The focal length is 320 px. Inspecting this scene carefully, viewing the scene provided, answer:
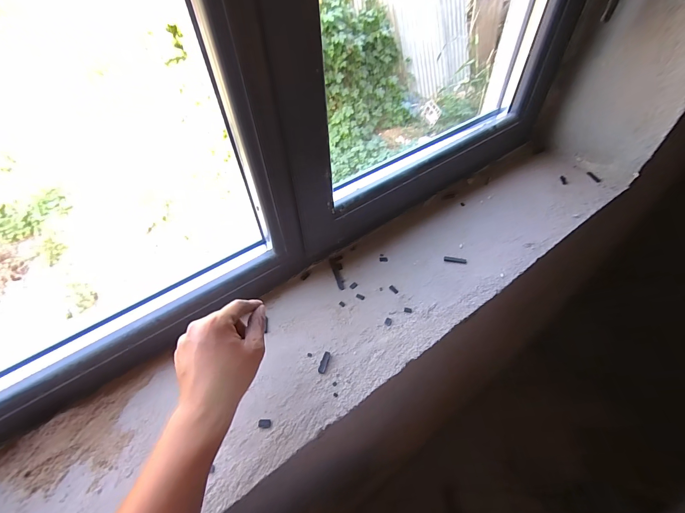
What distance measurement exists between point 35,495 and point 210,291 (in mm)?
293

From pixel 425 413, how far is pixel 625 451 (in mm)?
1041

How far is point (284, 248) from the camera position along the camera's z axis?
50.7cm

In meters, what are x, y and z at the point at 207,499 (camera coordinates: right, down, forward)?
(-0.151, 0.271, 0.362)

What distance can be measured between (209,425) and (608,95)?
2.908 feet

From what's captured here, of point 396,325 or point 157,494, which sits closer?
point 157,494

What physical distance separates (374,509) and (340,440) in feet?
1.40

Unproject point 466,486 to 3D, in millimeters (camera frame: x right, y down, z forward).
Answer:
(756, 1407, 1979)

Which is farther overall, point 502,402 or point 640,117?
point 502,402

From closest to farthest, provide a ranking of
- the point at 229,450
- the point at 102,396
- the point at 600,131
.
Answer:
the point at 229,450, the point at 102,396, the point at 600,131

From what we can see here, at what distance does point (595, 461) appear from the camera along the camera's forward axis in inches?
70.70

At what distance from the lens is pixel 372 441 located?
2.11 metres

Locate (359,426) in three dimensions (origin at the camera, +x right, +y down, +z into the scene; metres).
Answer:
(0.113, 1.117, 2.128)

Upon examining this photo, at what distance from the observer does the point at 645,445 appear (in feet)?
5.44

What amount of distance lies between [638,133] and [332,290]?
0.67 metres

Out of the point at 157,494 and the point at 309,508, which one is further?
the point at 309,508

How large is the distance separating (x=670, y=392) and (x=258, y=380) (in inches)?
83.40

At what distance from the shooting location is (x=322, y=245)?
0.55 m

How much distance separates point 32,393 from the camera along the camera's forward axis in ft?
1.32

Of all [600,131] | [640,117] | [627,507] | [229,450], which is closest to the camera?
[229,450]

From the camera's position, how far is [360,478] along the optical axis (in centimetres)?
201.1

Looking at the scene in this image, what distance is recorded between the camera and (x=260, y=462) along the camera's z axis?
385mm

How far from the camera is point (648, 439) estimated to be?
165.5 centimetres
